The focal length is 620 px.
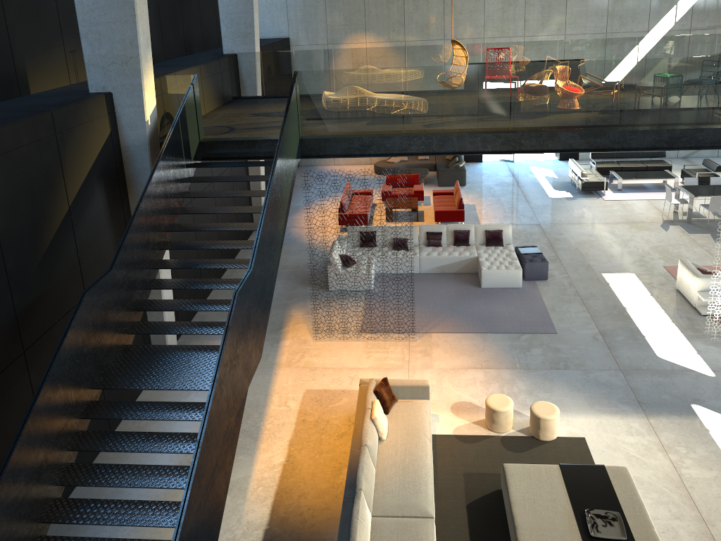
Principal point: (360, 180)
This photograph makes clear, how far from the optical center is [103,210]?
9.03m

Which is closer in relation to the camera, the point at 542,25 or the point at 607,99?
the point at 607,99

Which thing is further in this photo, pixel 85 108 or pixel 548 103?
pixel 548 103

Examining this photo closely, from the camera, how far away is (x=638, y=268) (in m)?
13.8

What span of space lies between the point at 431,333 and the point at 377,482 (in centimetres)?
425

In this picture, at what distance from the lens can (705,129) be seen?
32.4 feet

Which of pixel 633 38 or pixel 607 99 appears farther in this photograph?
pixel 633 38

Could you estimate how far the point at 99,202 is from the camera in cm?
892

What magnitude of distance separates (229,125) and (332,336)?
4.47 m

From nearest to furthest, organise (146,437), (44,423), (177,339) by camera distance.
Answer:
1. (44,423)
2. (146,437)
3. (177,339)

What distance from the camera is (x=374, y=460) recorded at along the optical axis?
25.6ft

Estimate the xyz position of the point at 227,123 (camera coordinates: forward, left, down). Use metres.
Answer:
(12.21, 2.62, -1.12)

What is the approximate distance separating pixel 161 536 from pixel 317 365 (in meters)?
3.83

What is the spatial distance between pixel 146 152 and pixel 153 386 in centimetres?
390

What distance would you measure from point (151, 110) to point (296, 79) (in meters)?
2.35

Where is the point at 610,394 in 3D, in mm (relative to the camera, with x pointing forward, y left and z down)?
(9563, -3874, 3310)

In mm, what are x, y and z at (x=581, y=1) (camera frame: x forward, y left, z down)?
(21333, -7646, -6158)

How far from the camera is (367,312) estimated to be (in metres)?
12.4

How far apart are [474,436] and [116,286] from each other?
5297 mm

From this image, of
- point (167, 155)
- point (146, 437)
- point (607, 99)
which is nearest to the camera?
point (146, 437)

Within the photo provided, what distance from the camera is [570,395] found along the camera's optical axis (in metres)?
9.57

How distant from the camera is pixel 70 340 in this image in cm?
655

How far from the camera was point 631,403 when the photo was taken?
30.6ft
